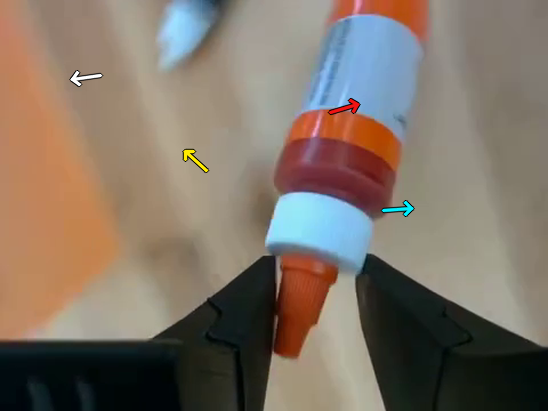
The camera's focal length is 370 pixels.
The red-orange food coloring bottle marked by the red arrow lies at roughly ten centimetres from the camera.
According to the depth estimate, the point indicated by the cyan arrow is sixteen centimetres from the camera.
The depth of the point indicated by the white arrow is eighteen centimetres.
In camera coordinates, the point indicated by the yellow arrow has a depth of seventeen centimetres.
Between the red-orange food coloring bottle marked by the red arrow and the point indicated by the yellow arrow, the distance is ten centimetres.
